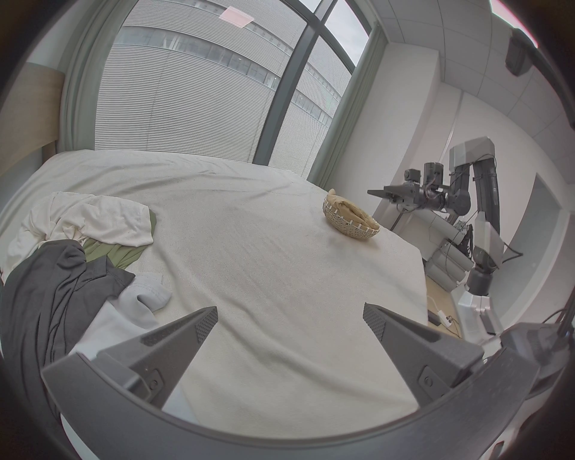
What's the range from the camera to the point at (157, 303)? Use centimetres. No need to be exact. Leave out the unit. 15
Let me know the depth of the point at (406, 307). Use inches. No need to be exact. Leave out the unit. 13
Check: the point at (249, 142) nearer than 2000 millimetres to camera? yes
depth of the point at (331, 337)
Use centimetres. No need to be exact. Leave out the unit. 22
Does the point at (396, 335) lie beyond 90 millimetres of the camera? no
